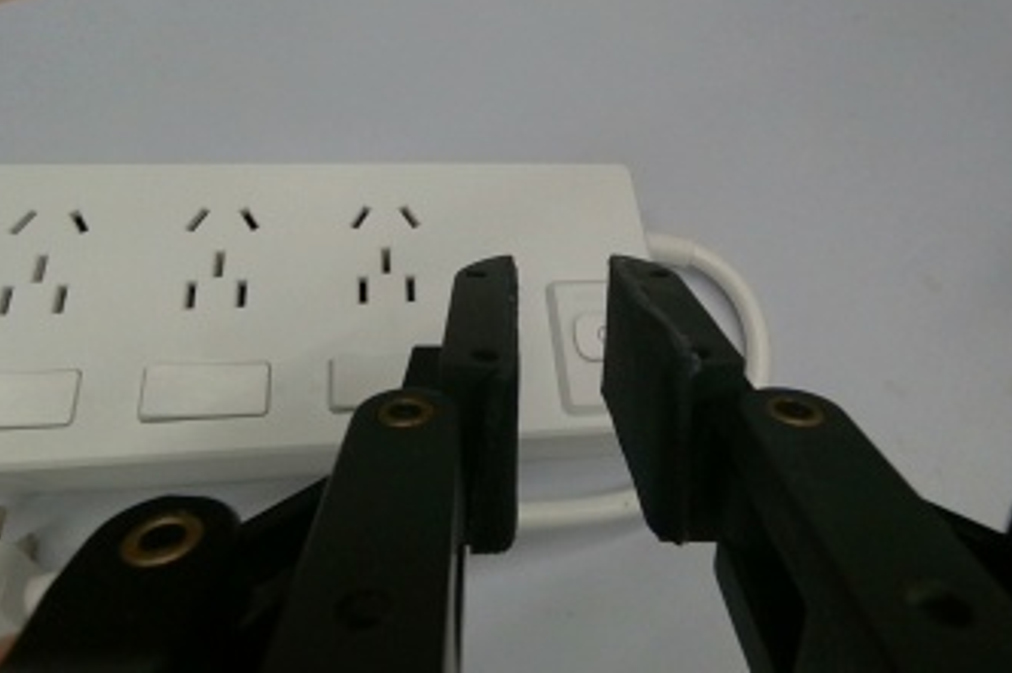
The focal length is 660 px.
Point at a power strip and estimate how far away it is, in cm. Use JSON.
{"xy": [150, 318], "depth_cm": 16.7}
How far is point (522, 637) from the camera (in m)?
0.168
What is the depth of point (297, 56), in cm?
24.3
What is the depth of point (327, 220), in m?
0.186
